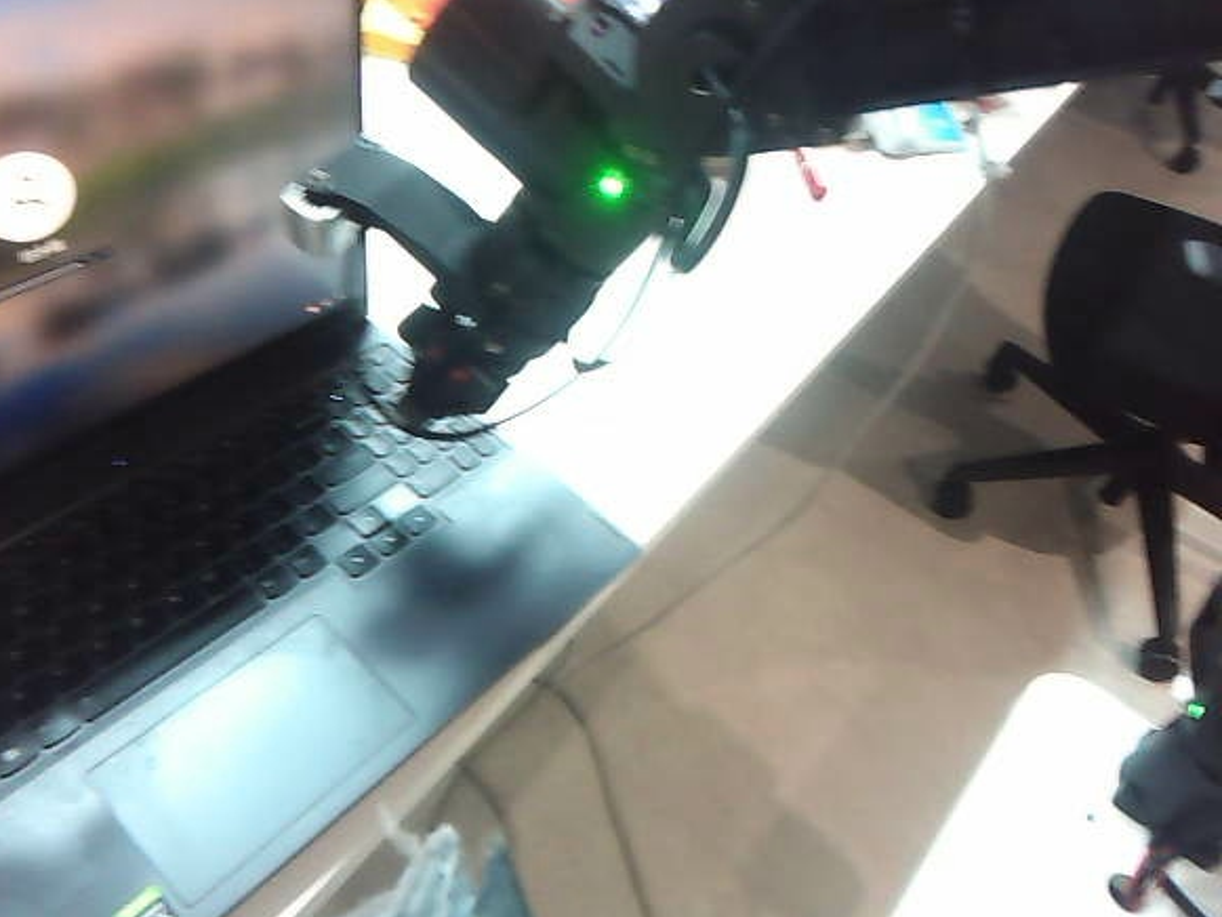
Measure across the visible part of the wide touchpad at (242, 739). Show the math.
Physical size: about 7.4 cm
Edge pixels: (204, 692), (302, 813)
Apparent size = sqrt((302 - 204)^2 + (813 - 692)^2) = 156 px
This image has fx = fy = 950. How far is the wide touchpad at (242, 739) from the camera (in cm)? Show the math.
Depth = focal length * physical size / apparent size = 950 * 7.4 / 156 = 45.1 cm
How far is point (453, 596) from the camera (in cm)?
49.5
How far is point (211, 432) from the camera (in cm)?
53.4
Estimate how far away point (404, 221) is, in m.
0.42
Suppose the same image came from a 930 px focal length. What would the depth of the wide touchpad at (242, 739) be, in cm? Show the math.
Depth = focal length * physical size / apparent size = 930 * 7.4 / 156 = 44.1 cm
